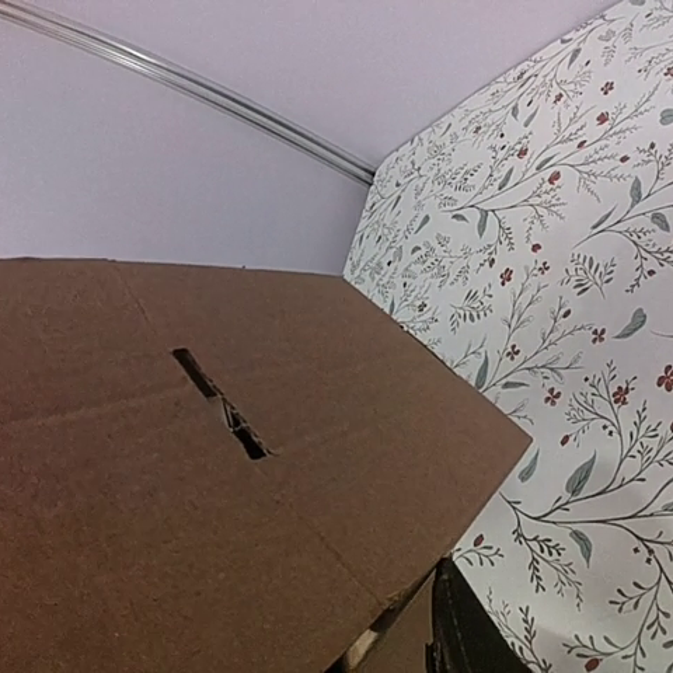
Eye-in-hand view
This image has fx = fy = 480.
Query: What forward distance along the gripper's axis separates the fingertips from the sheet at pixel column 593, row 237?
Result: roughly 277mm
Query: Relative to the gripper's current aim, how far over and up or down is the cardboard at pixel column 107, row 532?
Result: 36mm left and 41mm up
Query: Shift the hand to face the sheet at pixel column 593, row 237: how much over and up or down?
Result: 176mm right and 12mm up
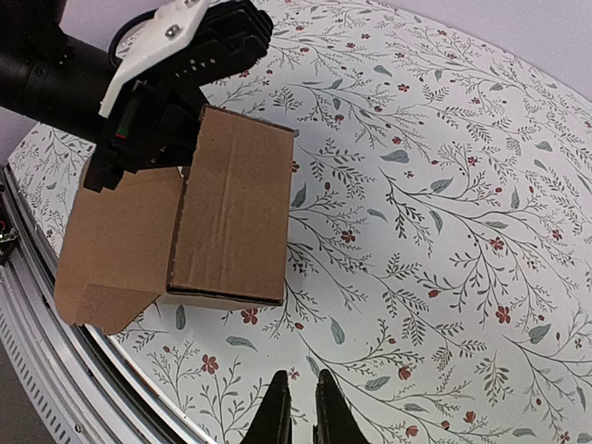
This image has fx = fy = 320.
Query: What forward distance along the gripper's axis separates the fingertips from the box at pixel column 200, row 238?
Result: roughly 71mm
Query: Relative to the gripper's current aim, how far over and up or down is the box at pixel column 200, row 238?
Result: 49mm left and 15mm up
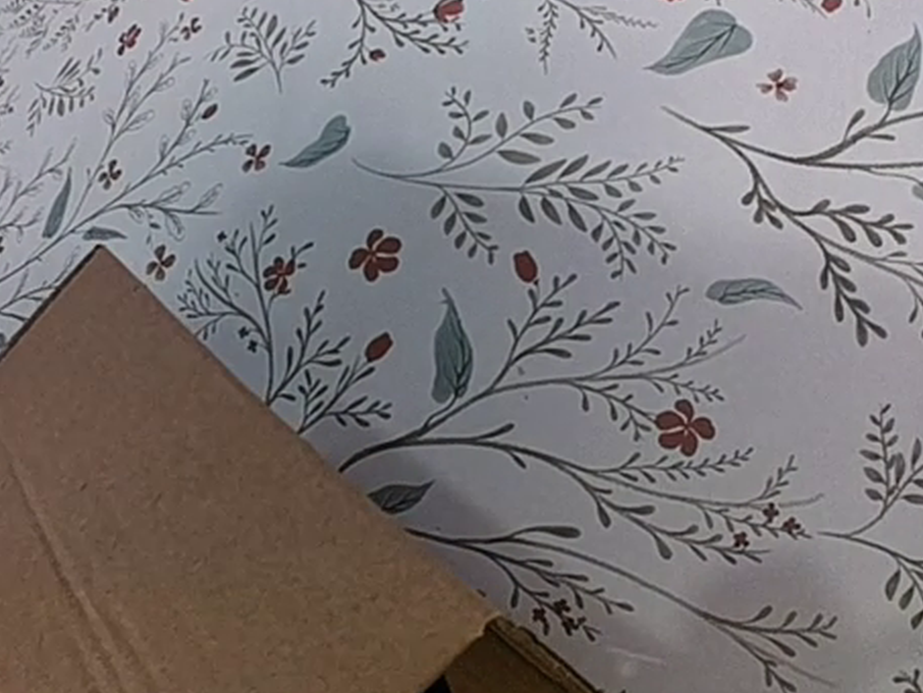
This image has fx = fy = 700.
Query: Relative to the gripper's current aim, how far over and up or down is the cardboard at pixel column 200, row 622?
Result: 25mm left and 20mm up
